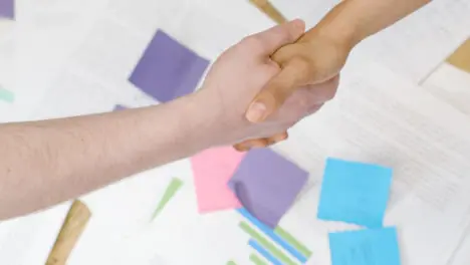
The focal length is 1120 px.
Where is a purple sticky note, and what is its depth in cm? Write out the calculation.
Position in the image: (267, 185)
Opposite edges: (254, 150), (280, 218)
Size in pixels = √((280 - 254)² + (218 - 150)²) = 73 px
Real size ≈ 8.4 cm
Distance from the camera = focal length × real size / size in pixels = 1120 × 8.4 / 73 = 128.9 cm
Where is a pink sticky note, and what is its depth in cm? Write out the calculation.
Position in the image: (215, 178)
Opposite edges: (213, 211), (218, 148)
Size in pixels = √((218 - 213)² + (211 - 148)²) = 63 px
Real size ≈ 7.4 cm
Distance from the camera = focal length × real size / size in pixels = 1120 × 7.4 / 63 = 131.6 cm
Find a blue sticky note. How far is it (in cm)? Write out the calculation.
Position in the image: (355, 193)
Opposite edges: (321, 191), (389, 194)
Size in pixels = √((389 - 321)² + (194 - 191)²) = 68 px
Real size ≈ 7.6 cm
Distance from the camera = focal length × real size / size in pixels = 1120 × 7.6 / 68 = 125.2 cm
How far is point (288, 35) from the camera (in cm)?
121.3
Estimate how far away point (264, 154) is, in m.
1.29
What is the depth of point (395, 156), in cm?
126.8
